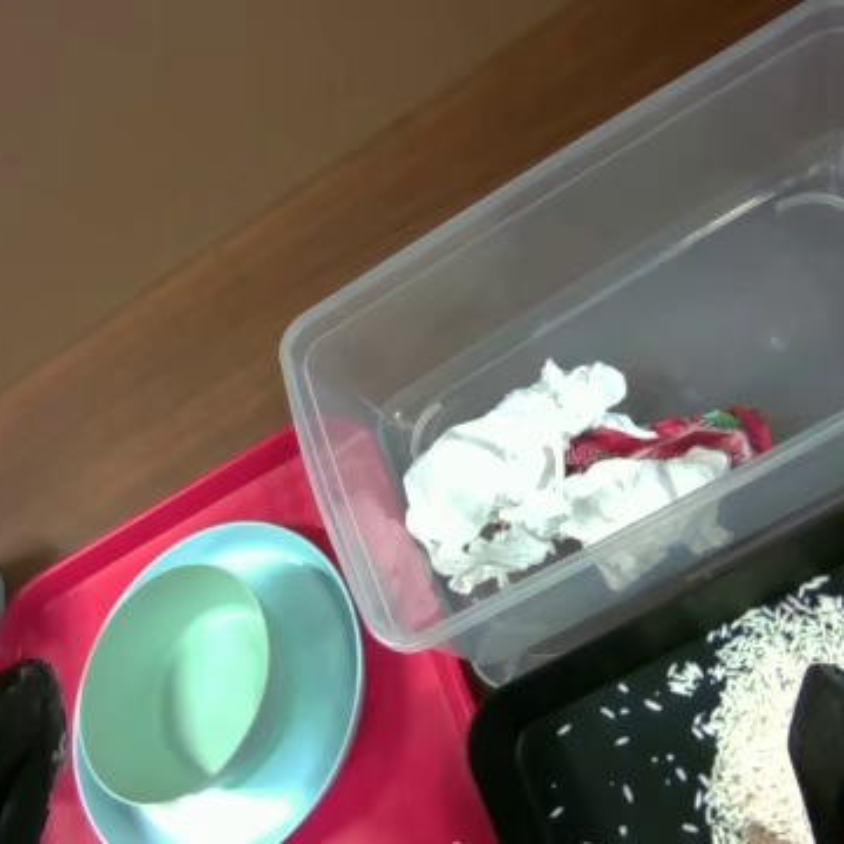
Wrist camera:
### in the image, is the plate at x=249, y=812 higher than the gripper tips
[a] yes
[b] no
b

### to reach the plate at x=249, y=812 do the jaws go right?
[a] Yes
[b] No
b

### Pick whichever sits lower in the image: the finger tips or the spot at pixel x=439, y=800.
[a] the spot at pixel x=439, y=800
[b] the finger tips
a

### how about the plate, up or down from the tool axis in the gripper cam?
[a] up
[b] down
b

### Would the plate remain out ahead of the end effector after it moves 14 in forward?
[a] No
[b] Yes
a

